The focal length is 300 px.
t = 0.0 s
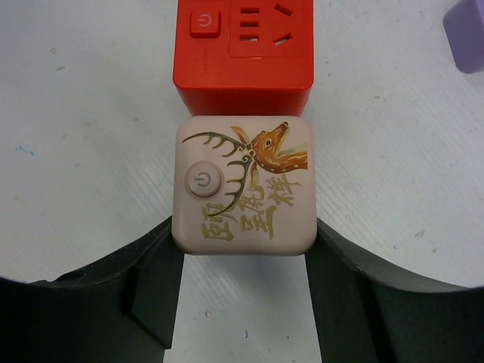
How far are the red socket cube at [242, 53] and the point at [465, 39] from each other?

Approx. 17.2 cm

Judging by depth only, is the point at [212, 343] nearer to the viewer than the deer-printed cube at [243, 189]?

No

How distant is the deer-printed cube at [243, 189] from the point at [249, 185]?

Approx. 0.3 cm

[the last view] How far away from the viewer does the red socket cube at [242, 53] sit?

Approx. 12.2 cm

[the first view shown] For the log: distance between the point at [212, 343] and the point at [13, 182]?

Approx. 19.1 cm

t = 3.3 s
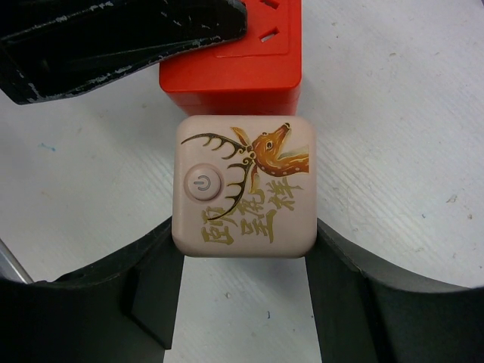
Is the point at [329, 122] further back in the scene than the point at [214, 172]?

Yes

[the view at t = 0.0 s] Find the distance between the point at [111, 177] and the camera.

Approx. 21.9 cm

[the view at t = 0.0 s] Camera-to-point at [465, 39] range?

Approx. 19.8 cm

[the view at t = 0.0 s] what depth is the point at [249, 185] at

Approx. 11.3 cm

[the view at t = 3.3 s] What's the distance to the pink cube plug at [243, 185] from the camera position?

Approx. 11.3 cm

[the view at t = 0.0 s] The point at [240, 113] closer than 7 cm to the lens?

No

